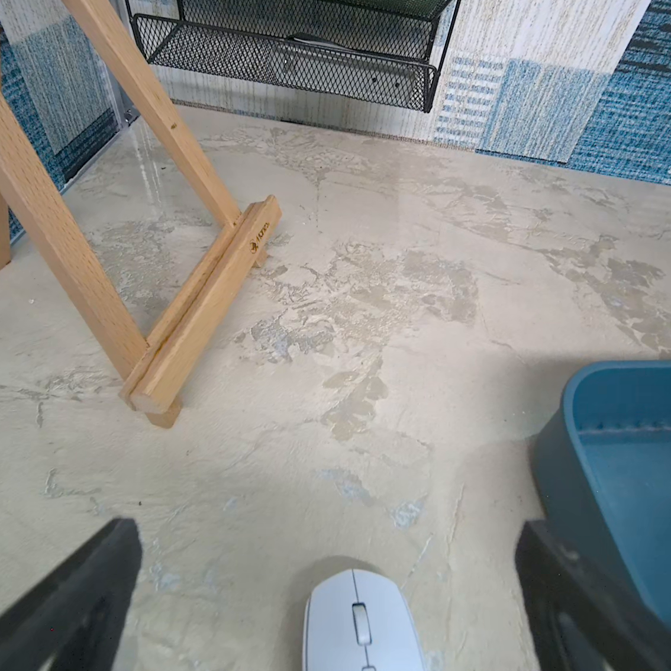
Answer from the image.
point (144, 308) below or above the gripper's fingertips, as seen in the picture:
above
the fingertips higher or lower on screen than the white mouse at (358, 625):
higher
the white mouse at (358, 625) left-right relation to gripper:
right
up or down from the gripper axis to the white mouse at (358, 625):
down
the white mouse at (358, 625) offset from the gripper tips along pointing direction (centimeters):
4
